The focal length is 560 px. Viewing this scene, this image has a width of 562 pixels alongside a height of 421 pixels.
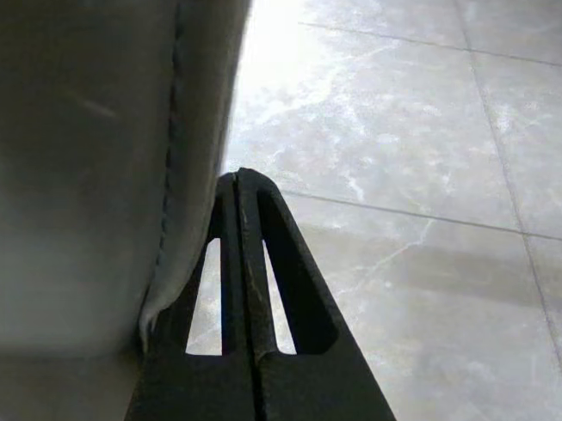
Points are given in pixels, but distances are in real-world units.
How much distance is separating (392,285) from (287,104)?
0.50 m

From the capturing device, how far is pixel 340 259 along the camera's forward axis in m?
1.02

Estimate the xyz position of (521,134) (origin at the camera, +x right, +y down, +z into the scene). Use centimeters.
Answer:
(53.5, -17.3, 136.1)

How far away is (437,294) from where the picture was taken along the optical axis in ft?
3.34

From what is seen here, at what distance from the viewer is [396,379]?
0.89 m

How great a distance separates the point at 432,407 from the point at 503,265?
1.114 ft

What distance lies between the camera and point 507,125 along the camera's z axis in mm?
1377

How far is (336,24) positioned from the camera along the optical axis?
154.3 centimetres

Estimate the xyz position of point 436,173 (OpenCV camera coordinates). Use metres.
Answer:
(0.317, -0.078, 1.224)

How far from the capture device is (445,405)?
880 millimetres

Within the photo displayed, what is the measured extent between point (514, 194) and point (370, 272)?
0.40m

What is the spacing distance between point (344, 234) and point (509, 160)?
18.27 inches

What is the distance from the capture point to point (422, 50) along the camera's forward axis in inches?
60.32

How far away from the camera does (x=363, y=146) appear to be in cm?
123.7

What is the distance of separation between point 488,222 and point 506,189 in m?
0.12

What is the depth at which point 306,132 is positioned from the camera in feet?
4.05

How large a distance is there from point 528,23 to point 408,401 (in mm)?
1270

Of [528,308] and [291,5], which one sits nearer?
[528,308]

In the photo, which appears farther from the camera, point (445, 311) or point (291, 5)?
point (291, 5)

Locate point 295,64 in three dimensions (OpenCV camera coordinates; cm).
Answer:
(3.2, -36.2, 139.4)
